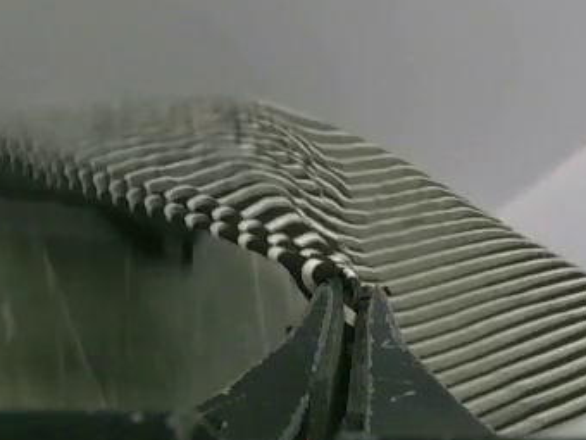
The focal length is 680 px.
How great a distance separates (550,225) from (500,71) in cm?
32.2

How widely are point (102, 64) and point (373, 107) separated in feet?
0.822

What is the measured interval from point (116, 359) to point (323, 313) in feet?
1.555

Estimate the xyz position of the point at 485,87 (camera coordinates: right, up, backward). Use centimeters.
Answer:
(19.1, 13.2, -65.3)

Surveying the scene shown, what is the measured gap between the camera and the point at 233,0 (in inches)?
18.43

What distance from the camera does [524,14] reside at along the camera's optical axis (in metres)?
0.574

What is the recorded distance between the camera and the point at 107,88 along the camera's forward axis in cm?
50.6

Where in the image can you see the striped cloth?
(404, 244)

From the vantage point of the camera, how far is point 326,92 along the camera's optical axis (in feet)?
1.923

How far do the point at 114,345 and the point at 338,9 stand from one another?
0.321m

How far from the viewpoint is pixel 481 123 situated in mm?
715

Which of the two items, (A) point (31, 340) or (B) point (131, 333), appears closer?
(A) point (31, 340)

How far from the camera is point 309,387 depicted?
0.089 m

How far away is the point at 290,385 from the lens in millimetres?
90

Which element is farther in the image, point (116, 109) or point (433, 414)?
point (116, 109)

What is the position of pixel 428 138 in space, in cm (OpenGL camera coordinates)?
(14.5, 8.6, -70.8)

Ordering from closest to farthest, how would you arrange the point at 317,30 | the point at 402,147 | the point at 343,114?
the point at 317,30 < the point at 343,114 < the point at 402,147

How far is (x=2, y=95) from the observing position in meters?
0.481
